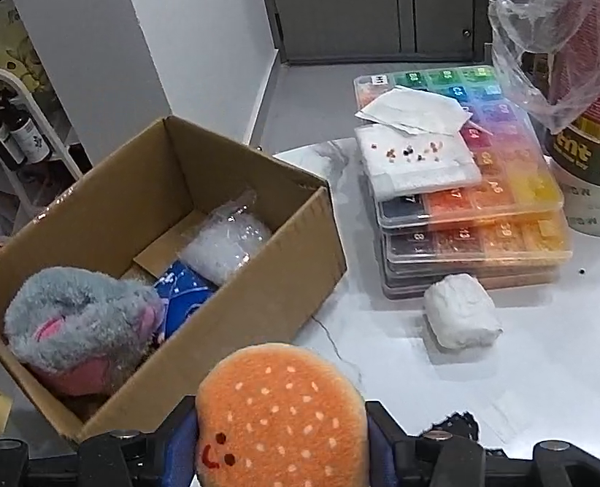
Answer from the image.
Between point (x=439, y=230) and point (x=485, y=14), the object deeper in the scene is point (x=485, y=14).
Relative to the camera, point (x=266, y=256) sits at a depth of 29.2 cm.
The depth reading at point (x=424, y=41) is 185.2 cm.
